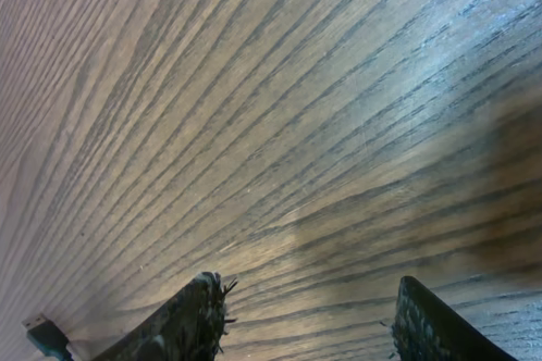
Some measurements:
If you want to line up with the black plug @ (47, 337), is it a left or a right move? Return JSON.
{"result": "left"}
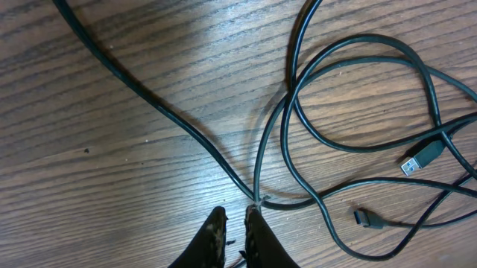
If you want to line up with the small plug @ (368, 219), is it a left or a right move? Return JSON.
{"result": "right"}
